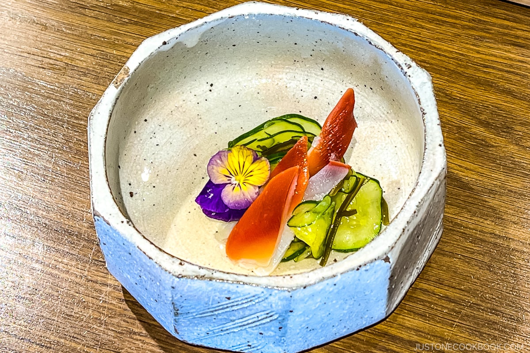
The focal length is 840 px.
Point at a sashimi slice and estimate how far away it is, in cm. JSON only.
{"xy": [264, 225], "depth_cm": 29.6}
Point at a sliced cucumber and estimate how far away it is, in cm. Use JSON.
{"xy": [276, 129], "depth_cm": 33.3}
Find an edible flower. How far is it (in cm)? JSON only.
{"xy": [232, 182], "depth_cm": 31.7}
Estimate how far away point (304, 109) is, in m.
0.350
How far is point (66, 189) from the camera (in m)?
0.340
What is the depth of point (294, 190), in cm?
30.2
